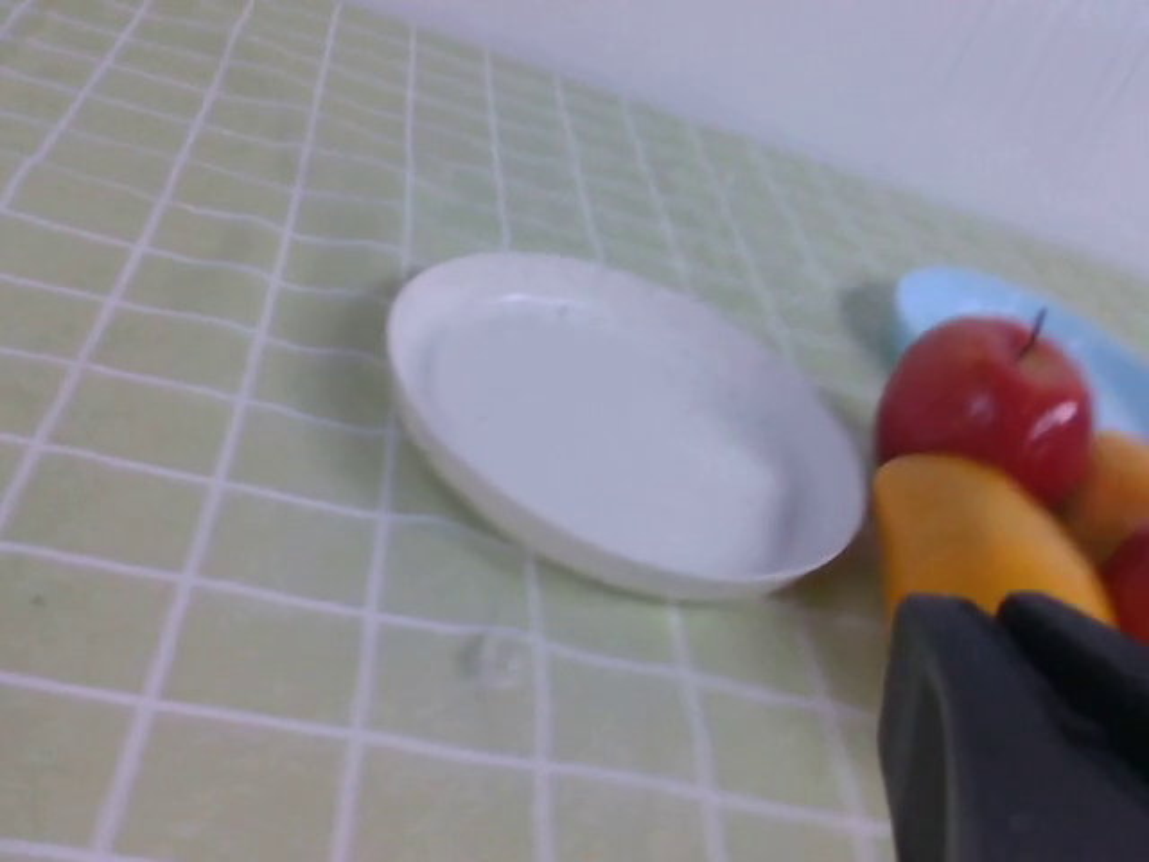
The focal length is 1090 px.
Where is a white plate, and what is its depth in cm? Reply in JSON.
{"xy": [611, 419], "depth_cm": 40.8}
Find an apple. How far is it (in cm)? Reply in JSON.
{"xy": [982, 401], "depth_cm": 40.1}
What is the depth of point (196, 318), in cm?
36.7
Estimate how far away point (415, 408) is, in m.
0.34
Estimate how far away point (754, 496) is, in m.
0.40
